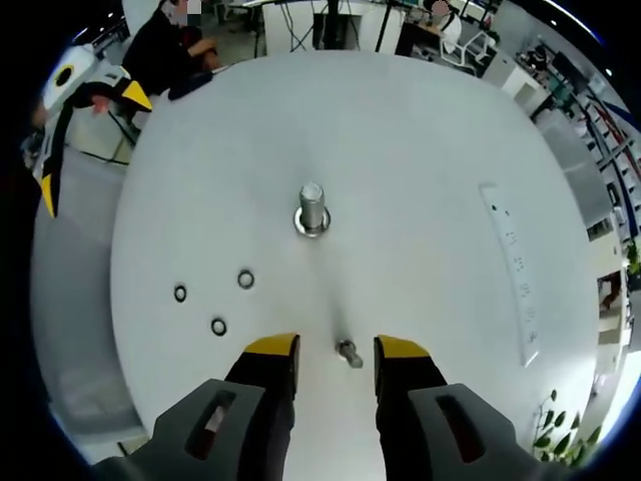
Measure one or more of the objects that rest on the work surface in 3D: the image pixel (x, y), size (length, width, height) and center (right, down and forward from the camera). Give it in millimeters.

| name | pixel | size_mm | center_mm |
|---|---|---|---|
| small metal bolt | [311, 218] | [34, 28, 66] | [-8, -23, 187] |

